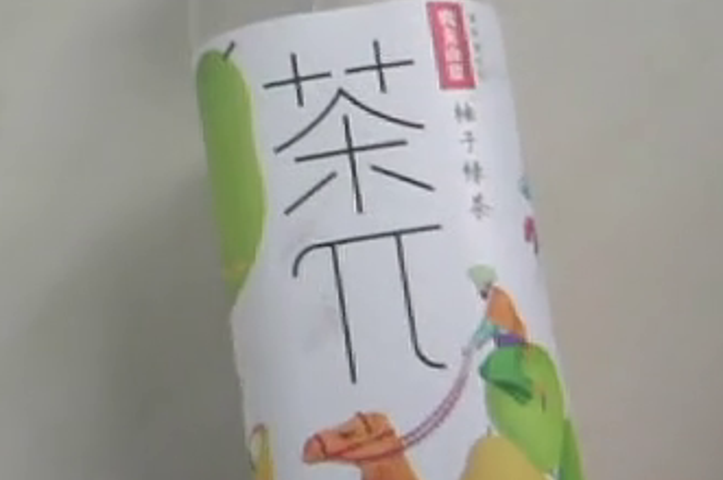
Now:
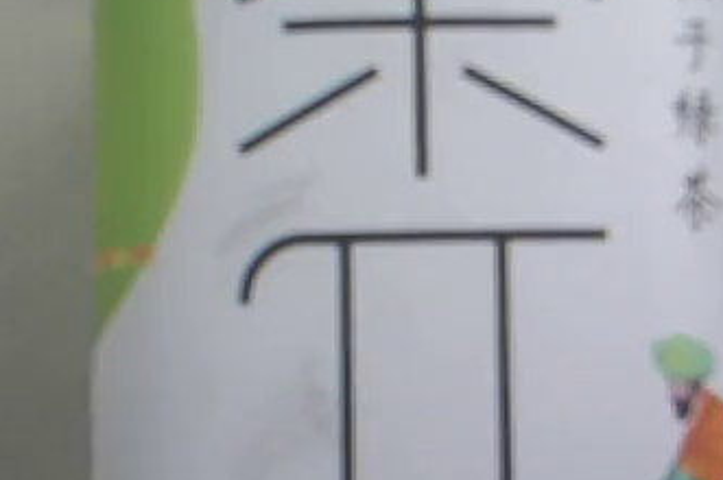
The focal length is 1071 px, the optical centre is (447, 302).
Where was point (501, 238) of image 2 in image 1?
[397, 234]
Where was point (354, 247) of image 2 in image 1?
[337, 246]
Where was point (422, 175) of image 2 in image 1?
[361, 212]
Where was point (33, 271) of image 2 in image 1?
[168, 287]
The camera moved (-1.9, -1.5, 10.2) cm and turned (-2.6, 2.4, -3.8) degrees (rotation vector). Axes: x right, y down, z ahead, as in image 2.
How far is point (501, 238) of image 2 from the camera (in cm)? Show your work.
Same point in image 1: (397, 234)
Lens distortion: small
Without the rotation = (397, 234) rotated by (2.6, -2.4, 3.8) degrees = (358, 180)
Shift in x = 358 - 501 = -143 px
Pixels from centre = 358 - 447 = -89 px
Depth = (focal length * move right - pixels from centre * move ahead) / shift = (1071 * (-1.9) - (-89) * 10.2) / (-143) = (-2034.9 - (-907.8)) / (-143) = -1127.1 / (-143) = 7.9 cm
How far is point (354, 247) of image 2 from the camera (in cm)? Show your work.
Same point in image 1: (337, 246)
Lens distortion: small
Without the rotation = (337, 246) rotated by (2.6, -2.4, 3.8) degrees = (297, 188)
Shift in y = 188 - 247 = -59 px
Pixels from centre = 188 - 302 = -114 px
Depth = (focal length * move down - pixels from centre * move ahead) / shift = (1071 * (-1.5) - (-114) * 10.2) / (-59) = (-1606.5 - (-1162.8)) / (-59) = -443.7 / (-59) = 7.5 cm
